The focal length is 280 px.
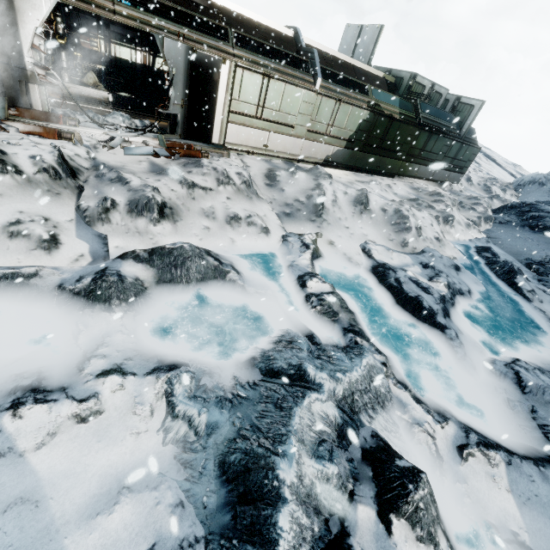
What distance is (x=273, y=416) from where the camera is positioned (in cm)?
354

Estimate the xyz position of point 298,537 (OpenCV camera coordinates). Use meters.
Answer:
(0.22, 2.47, 2.58)

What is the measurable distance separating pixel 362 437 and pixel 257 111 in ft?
36.6

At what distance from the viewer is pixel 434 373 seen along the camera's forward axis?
18.7 feet

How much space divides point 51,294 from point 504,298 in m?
12.9

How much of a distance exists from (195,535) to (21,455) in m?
1.95

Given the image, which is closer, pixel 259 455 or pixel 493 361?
pixel 259 455

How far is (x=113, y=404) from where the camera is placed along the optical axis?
3.37m

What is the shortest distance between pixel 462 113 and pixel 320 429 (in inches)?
859

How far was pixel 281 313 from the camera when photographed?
579 cm

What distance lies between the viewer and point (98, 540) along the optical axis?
248cm

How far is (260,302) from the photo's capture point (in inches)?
232

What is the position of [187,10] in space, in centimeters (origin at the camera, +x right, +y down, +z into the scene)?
(-282, -854, 888)

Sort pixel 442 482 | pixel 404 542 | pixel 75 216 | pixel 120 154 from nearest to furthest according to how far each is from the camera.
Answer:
pixel 404 542 < pixel 442 482 < pixel 75 216 < pixel 120 154

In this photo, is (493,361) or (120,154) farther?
(120,154)

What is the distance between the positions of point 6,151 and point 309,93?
10.1 meters

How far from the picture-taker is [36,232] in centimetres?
498

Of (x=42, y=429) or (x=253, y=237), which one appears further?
(x=253, y=237)

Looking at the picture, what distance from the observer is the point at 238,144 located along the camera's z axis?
11109 mm

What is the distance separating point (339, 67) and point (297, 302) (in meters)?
13.2

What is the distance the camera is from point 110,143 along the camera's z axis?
780 cm

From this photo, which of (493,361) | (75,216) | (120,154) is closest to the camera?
(75,216)

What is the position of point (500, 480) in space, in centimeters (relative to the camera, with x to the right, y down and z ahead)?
(321, 293, 391)
